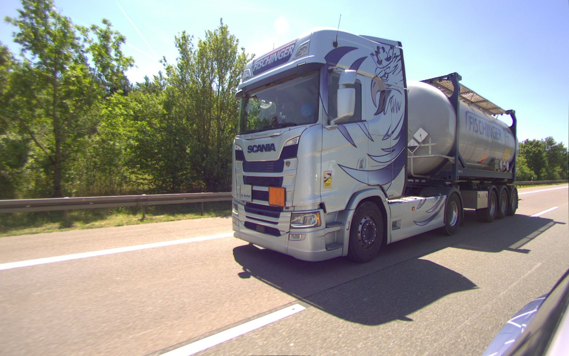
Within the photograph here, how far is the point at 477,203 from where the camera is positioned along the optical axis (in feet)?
28.2

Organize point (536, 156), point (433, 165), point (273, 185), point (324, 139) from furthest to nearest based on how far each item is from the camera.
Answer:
point (536, 156) > point (433, 165) > point (273, 185) > point (324, 139)

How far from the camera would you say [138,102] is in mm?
13564

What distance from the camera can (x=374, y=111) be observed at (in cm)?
513

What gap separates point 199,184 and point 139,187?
268 centimetres

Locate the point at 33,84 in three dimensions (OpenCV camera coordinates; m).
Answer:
(-8.39, -2.92, 9.96)

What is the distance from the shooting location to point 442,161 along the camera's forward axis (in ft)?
25.3

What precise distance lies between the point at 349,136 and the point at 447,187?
438 centimetres

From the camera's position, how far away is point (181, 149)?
1394 centimetres

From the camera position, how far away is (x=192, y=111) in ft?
44.6

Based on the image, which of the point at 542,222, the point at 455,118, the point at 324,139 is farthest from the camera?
the point at 542,222

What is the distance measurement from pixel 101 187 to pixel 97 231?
18.5 feet

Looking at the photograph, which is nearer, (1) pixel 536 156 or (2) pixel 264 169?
(2) pixel 264 169

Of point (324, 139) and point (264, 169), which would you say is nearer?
point (324, 139)

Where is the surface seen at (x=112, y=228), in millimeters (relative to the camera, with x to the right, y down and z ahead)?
(-4288, 1319, 7503)

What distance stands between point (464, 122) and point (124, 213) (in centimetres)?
1119

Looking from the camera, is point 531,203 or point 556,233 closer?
point 556,233

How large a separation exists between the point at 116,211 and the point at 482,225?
475 inches

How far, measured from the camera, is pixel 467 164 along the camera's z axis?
8.86 metres

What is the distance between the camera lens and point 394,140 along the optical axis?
547 cm

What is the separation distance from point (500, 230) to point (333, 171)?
6047 mm

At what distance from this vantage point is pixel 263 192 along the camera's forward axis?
5.79 metres

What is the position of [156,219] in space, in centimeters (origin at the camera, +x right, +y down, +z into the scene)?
(-372, 129, 882)
